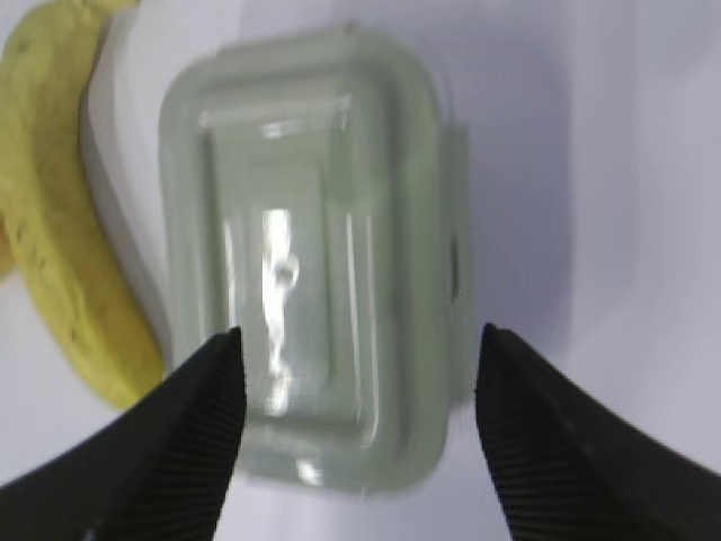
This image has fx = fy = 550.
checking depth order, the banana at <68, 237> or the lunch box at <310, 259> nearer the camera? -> The lunch box is closer.
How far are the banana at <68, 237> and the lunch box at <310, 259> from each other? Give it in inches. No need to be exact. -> 6 inches
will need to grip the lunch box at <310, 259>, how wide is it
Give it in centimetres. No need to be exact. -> 11 centimetres, roughly.
